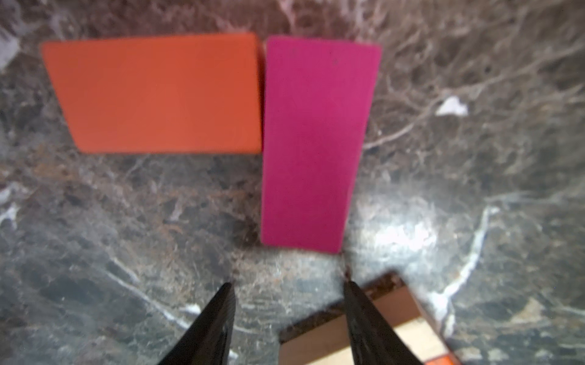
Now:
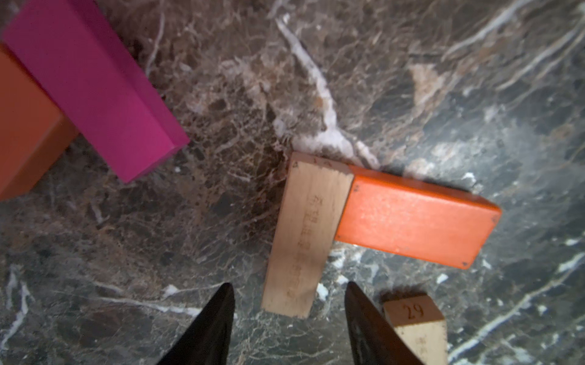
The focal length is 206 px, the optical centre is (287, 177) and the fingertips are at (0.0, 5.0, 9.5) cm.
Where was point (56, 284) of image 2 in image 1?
[60, 232]
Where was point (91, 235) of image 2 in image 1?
[150, 222]
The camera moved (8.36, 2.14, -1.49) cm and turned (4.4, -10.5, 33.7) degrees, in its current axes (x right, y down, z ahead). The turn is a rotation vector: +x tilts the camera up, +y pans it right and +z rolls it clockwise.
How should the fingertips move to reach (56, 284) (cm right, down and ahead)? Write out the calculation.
Same point in image 1: (60, 232)
Lens distortion: small
With the camera's turn undone = (60, 232) rotated by (-4.4, 10.5, -33.7) degrees = (183, 335)
Disparity in x = 183 - 56 = 127 px
Pixels from centre = 183 - 287 = -104 px
Depth = (focal length * move right - pixels from centre * move ahead) / disparity = (206 * 8.36 - (-104) * (-1.49)) / 127 = (1722.16 - 154.96) / 127 = 1567.2 / 127 = 12.3 cm
Right of the camera: about -13.9 cm
Down from the camera: about 6.1 cm
Offset = (right, down, depth) - fingertips = (-13.9, 6.1, 12.3) - (0.0, 5.0, 9.5) = (-13.9, 1.1, 2.8) cm
Between the fingers? no
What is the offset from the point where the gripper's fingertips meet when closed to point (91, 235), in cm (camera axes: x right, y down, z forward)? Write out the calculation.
Same point in image 1: (150, 222)
Lens distortion: small
With the camera's turn undone = (150, 222) rotated by (-4.4, 10.5, -33.7) degrees = (242, 289)
Disparity in x = 242 - 91 = 151 px
Pixels from centre = 242 - 287 = -45 px
Depth = (focal length * move right - pixels from centre * move ahead) / disparity = (206 * 8.36 - (-45) * (-1.49)) / 151 = (1722.16 - 67.05) / 151 = 1655.11 / 151 = 11.0 cm
Right of the camera: about -10.5 cm
Down from the camera: about 2.9 cm
Offset = (right, down, depth) - fingertips = (-10.5, 2.9, 11.0) - (0.0, 5.0, 9.5) = (-10.5, -2.1, 1.5) cm
Between the fingers? no
